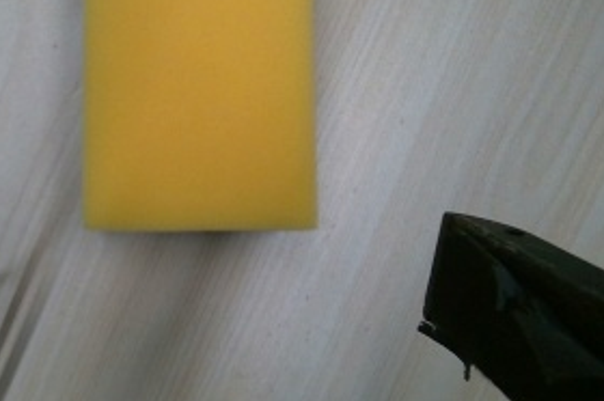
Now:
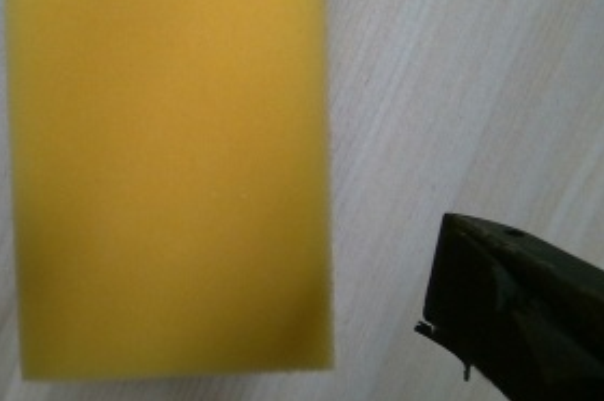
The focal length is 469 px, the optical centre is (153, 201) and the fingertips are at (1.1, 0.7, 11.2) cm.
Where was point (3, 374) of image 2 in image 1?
[56, 259]
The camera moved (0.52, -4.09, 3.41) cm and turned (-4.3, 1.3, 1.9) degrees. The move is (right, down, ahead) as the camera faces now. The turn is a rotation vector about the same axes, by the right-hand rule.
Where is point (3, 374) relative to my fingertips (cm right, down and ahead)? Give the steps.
Match in image 1: (56, 259)
Lens distortion: small
With the camera's turn undone = (56, 259) rotated by (4.3, -1.3, -1.9) degrees = (47, 227)
Parallax in y = 227 - 374 = -147 px
Pixels from centre = 227 - 201 = 26 px
Depth = (focal length * move down - pixels from centre * move ahead) / parallax = (469 * (-4.09) - 26 * 3.41) / (-147) = (-1918.21 - 88.66) / (-147) = -2006.87 / (-147) = 13.7 cm
Right of the camera = (x - centre x) * depth / focal length = (3 - 153) * 13.7 / 469 = -4.4 cm
Down from the camera = (y - centre y) * depth / focal length = (374 - 201) * 13.7 / 469 = 5.1 cm
Offset = (right, down, depth) - fingertips = (-4.4, 5.1, 13.7) - (1.1, 0.7, 11.2) = (-5.5, 4.4, 2.5) cm
Between the fingers? no
